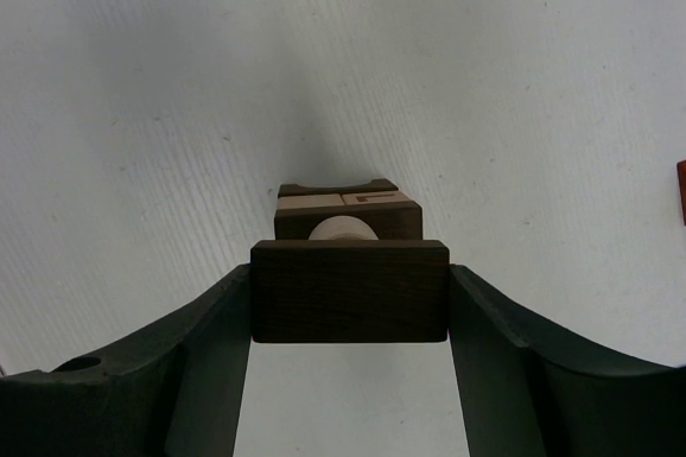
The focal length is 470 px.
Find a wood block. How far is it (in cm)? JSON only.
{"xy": [318, 291], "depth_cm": 13.4}
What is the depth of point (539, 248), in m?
0.271
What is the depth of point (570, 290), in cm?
28.0
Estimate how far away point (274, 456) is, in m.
0.277
